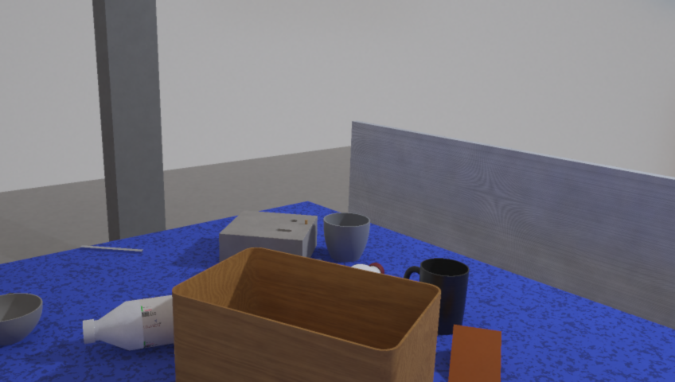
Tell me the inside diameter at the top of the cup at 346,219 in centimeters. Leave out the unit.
8
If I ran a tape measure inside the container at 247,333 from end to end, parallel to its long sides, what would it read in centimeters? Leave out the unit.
27
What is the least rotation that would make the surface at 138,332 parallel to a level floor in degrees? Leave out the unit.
82
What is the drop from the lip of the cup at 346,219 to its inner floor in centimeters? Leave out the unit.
7
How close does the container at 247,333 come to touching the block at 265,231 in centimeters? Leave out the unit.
22
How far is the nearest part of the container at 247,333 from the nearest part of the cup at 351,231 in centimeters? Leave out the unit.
28
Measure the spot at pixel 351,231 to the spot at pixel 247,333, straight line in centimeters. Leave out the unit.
47
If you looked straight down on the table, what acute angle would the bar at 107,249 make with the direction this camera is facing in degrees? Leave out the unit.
85
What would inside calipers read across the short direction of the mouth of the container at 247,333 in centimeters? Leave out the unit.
17
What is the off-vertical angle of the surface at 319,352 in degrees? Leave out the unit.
0
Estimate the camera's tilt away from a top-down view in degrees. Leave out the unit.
75
